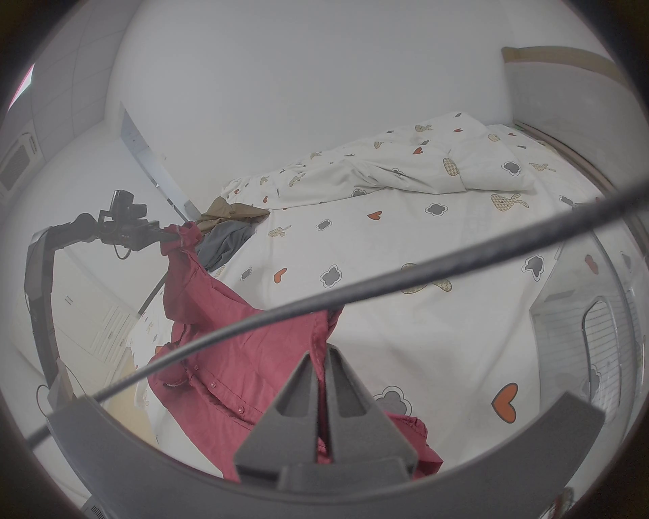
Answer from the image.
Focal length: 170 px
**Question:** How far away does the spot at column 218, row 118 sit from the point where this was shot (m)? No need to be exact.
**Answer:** roughly 0.93 metres

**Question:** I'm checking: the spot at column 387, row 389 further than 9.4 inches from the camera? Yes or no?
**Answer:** no

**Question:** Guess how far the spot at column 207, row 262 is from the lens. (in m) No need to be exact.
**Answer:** roughly 0.58 metres

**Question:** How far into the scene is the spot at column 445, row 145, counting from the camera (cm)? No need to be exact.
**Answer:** roughly 42 centimetres

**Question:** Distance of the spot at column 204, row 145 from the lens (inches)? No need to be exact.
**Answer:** roughly 45 inches

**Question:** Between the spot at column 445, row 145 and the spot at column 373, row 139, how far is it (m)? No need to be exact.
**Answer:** roughly 0.33 metres

